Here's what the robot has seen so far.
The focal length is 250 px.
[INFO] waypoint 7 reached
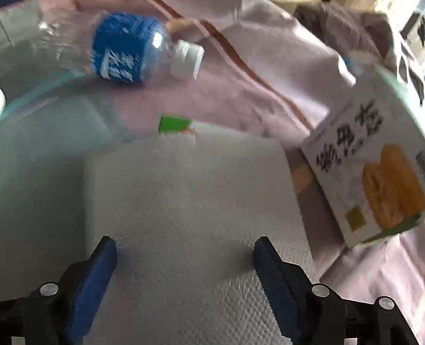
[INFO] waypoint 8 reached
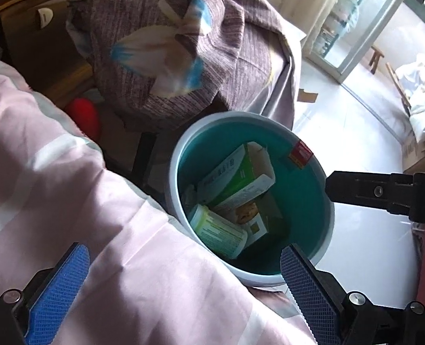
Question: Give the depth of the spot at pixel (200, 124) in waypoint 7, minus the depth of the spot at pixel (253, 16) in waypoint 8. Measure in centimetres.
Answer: -22.6

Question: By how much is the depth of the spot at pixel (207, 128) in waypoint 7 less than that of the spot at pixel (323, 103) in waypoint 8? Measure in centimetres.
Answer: 113.9

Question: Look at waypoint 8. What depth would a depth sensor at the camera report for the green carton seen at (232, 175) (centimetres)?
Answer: 38.7

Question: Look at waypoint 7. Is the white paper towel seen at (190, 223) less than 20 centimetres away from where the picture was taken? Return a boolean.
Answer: True

